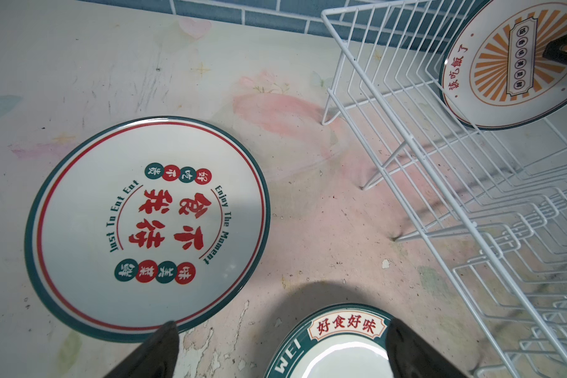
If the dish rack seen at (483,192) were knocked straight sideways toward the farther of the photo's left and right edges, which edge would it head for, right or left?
Left
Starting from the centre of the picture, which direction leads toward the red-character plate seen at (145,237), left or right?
Left
